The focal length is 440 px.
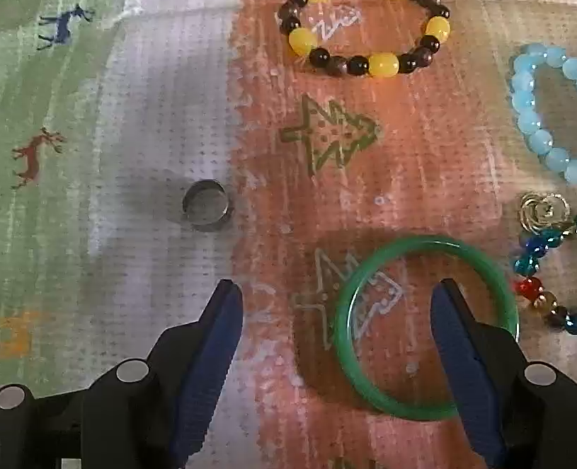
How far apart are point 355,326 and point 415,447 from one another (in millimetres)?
54

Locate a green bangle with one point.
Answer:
(424, 327)

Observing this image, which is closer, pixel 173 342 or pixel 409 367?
pixel 173 342

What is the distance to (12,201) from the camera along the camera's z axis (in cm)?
17.7

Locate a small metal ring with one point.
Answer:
[206,204]

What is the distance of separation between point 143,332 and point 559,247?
0.576 ft

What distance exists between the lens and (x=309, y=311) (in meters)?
0.162

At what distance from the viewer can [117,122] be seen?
0.184 m

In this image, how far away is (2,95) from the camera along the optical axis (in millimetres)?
192

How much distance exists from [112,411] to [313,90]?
156mm

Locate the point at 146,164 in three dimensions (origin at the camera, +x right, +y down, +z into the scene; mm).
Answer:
(-61, -29, 178)

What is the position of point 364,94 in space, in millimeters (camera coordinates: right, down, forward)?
(34, -62, 185)

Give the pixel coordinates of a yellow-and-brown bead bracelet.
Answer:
[364, 36]

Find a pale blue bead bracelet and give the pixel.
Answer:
(566,117)

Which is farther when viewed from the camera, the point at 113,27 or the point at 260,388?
the point at 113,27

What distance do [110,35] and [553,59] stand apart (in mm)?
233

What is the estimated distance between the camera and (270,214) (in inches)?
6.76

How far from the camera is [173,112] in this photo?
184mm

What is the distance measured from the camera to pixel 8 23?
20.5 centimetres

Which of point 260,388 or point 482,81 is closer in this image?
point 260,388

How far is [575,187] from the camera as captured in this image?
16.8 cm
